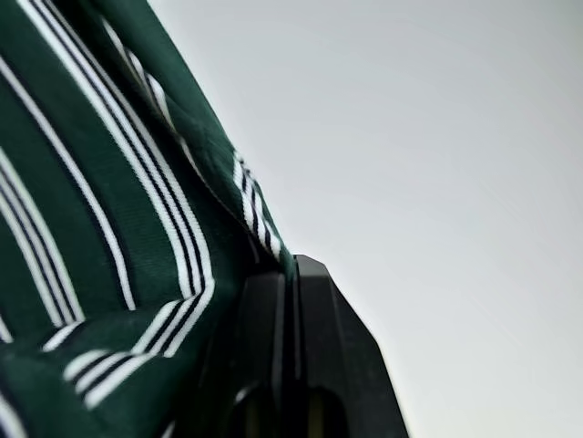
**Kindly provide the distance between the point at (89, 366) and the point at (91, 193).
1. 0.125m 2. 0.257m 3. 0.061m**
3.

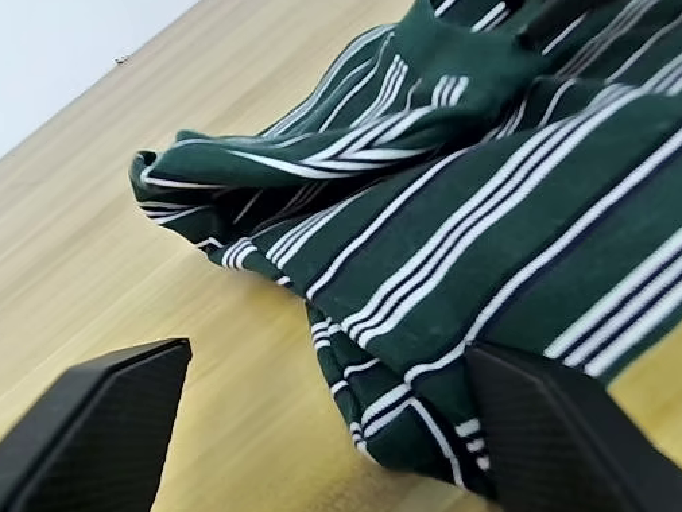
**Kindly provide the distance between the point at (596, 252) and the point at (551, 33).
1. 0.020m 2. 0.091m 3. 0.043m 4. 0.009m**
2.

